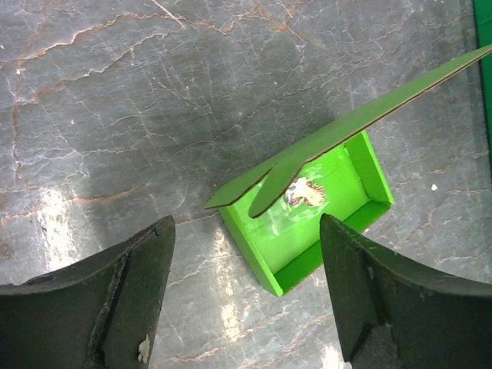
Would you say the box at (x=280, y=249) is left or right of the gripper?
right
The box at (x=280, y=249): still ahead of the fingertips after they advance 4 cm in the direction they face? Answer yes or no.
No.
